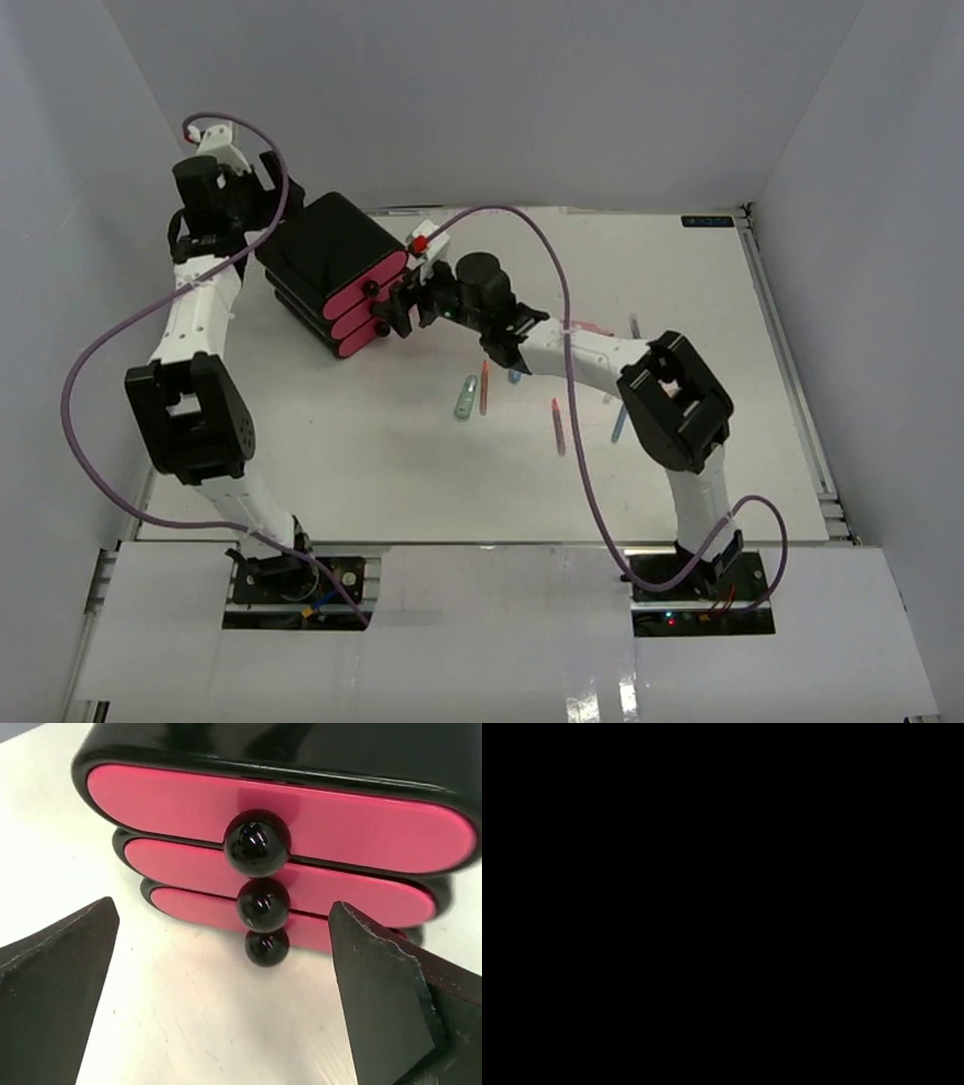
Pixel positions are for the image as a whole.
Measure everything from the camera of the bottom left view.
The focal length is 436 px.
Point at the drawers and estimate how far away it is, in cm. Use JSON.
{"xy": [350, 828], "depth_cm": 19.0}
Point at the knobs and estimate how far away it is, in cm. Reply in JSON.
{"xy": [266, 948], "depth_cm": 28.0}
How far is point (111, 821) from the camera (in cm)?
23.4
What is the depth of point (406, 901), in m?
0.226
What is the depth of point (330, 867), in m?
0.223
